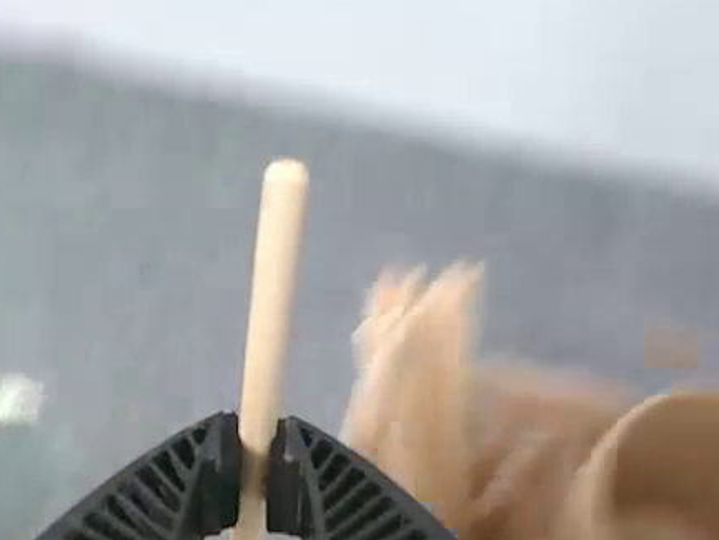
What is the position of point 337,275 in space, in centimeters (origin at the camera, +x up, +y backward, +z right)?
(-0.3, -44.0, -1.3)

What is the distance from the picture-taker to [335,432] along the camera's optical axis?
1.275ft

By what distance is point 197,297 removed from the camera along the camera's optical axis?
42.7 centimetres

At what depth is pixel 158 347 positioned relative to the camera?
409 mm

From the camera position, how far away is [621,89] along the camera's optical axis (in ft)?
1.581

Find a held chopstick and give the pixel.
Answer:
(272, 265)

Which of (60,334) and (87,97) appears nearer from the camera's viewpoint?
(60,334)

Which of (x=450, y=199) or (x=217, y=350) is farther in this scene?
(x=450, y=199)

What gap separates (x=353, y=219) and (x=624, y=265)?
0.534 ft

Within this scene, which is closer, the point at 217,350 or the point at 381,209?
the point at 217,350

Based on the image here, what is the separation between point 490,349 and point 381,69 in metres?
0.204

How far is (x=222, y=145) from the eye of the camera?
1.596ft

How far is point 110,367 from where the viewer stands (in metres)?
0.402

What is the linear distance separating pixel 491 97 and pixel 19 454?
35.6cm

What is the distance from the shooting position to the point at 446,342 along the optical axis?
23.4 cm

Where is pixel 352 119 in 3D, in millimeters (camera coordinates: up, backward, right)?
(100, -508, -5)

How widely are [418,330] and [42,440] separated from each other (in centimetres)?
24.6

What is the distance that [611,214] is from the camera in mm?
476
